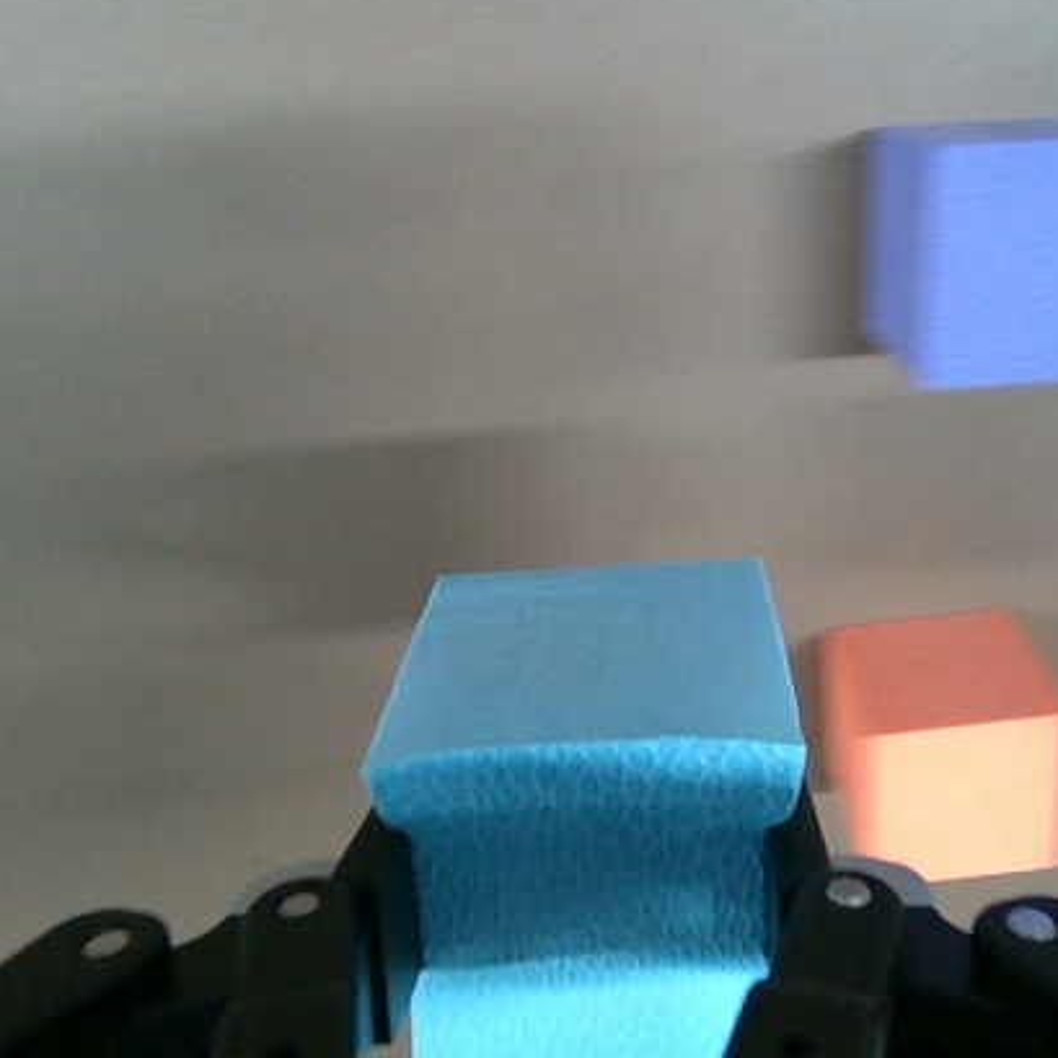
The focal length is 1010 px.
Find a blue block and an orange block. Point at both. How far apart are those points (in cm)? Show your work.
Blue block: pixel (588, 754), depth ≈ 13.5 cm
Orange block: pixel (950, 715), depth ≈ 30.1 cm
Offset in the image plane ≈ 10.4 cm
Depth offset = 30.1 − 13.5 = 16.6 cm
Total distance = √(offset in the image plane² + depth offset²) = √(10.4² + 16.6²) = 19.6 cm
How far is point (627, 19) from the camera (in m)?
0.273
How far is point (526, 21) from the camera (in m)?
0.272
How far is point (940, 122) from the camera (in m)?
0.285
